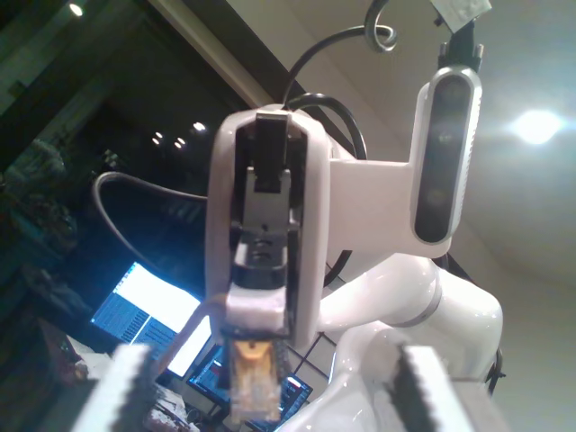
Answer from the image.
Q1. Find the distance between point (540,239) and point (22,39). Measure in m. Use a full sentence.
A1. The real-world distance between point (540,239) and point (22,39) is approximately 2.879 m.

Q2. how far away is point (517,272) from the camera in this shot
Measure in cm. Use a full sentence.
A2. Along the camera's viewing axis, point (517,272) is 354.1 cm out.

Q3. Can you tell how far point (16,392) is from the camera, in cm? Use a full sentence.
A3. From the lens, point (16,392) is about 183.3 cm away.

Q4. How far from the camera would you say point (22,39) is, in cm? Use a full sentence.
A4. From the viewpoint of this photo, point (22,39) is 265.5 cm away.

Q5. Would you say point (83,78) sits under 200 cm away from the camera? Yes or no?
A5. No

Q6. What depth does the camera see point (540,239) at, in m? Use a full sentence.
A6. The depth of point (540,239) is 3.071 m.

